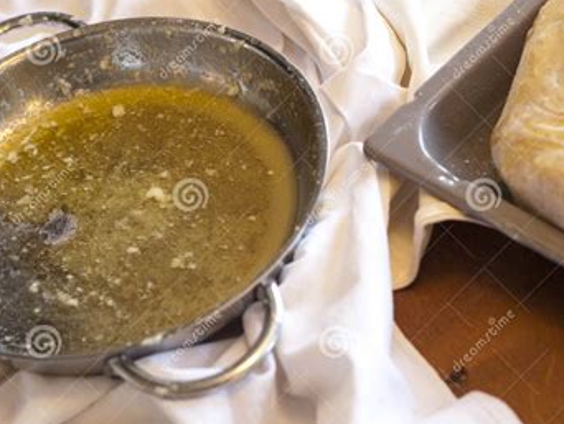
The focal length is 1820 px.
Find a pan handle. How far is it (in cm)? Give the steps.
Location: (216, 376)
Endpoints: (142, 390), (281, 322)
Apparent size = √((281 − 142)² + (390 − 322)²) = 155 px
Actual size ≈ 6.4 cm
Distance from the camera = focal length × actual size / apparent size = 1820 × 6.4 / 155 = 75.1 cm
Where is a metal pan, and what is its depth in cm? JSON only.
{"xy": [51, 84], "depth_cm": 89.5}
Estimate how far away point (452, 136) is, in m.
0.848
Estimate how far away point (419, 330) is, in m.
0.807
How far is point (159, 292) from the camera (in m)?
0.799
